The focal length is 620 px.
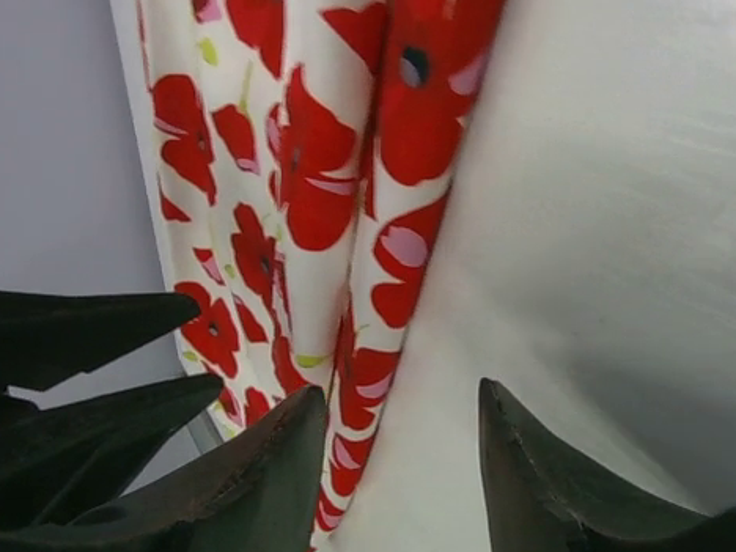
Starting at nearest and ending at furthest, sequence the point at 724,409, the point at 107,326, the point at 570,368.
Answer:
the point at 724,409 → the point at 570,368 → the point at 107,326

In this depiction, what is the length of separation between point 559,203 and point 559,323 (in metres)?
0.027

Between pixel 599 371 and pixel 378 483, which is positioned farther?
pixel 378 483

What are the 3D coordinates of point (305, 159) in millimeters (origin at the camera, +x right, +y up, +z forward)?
(-18, 34, 188)

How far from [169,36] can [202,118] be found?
0.118 feet

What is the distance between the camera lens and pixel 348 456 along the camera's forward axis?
26.2cm

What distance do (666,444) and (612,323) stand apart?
0.026 metres

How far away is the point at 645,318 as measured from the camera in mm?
116

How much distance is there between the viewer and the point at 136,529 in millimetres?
67

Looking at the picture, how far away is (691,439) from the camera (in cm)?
11.2

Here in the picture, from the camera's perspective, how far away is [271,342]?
0.308 meters

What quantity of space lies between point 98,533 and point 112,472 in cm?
18.1

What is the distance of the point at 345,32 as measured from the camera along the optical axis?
15.6 centimetres

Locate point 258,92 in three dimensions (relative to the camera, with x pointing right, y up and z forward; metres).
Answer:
(-0.040, 0.068, 0.238)

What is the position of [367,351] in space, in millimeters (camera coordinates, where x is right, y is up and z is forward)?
(0, -26, 212)

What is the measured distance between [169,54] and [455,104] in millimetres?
192

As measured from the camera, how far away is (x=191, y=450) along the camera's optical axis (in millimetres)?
835

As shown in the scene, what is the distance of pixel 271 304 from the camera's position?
0.945 feet

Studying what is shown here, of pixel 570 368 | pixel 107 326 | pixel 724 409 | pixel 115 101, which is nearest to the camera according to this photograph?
pixel 724 409

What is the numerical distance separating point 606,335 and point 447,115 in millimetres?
62

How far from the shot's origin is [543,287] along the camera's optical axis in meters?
0.142

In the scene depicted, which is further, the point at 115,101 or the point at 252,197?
the point at 115,101

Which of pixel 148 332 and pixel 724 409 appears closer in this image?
pixel 724 409
